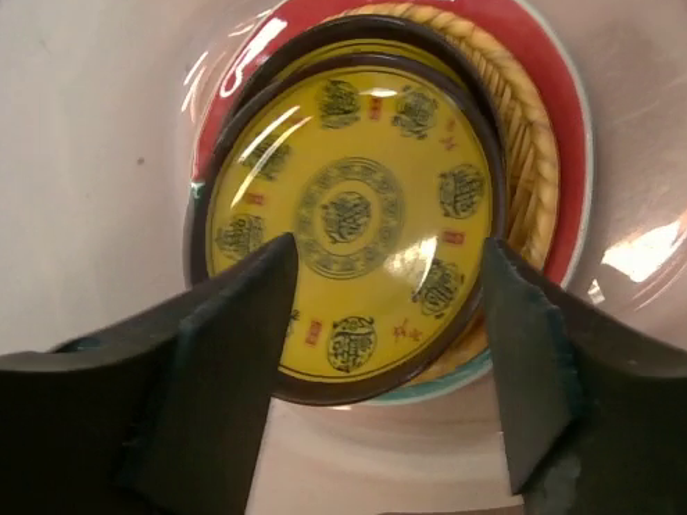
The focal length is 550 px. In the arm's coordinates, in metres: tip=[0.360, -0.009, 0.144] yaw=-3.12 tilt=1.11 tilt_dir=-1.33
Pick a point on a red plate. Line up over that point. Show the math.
Red plate: pixel (480, 0)
Where the gripper would land: (467, 261)
Offset right in the picture ~ 0.004 m
Offset up in the picture ~ 0.116 m
Picture right, in the arm's axes = (cos(yaw), sin(yaw)) = (cos(-3.12), sin(-3.12)) = (-1.000, -0.022)
Picture up, in the arm's axes = (-sin(yaw), cos(yaw)) = (0.022, -1.000)
Move = offset right * picture right + offset up * picture up = 0.004 * (-1.000, -0.022) + 0.116 * (0.022, -1.000) = (-0.001, -0.116) m
Target = tip + move = (0.360, -0.009) + (-0.001, -0.116) = (0.359, -0.125) m
Length of the move = sqrt((-0.001)**2 + (-0.116)**2) = 0.116 m
Already lined up (within 0.02 m)? 0.116 >= 0.02, so no
